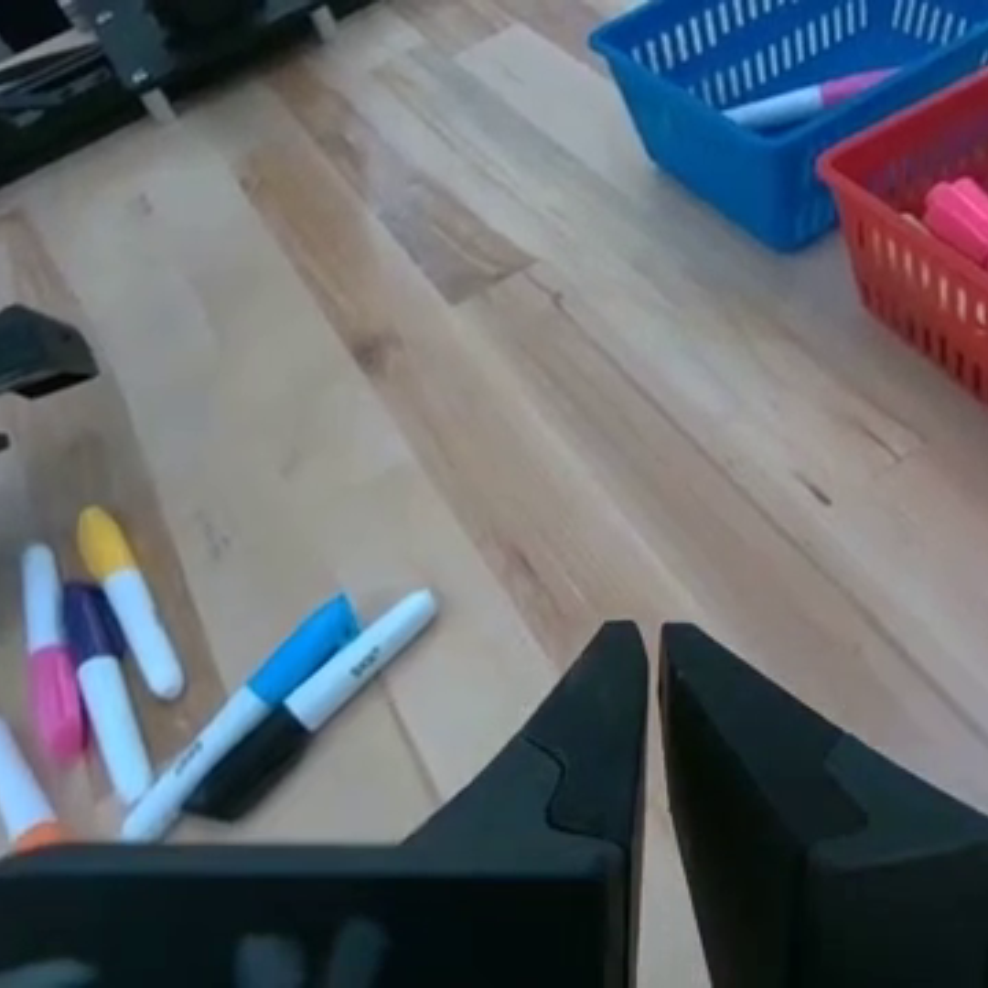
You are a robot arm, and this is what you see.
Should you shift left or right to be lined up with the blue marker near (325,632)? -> left
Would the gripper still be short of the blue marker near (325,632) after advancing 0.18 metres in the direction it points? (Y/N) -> N
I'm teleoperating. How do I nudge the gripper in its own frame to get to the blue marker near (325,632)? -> left: 0.081 metres, then down: 0.073 metres, then forward: 0.136 metres
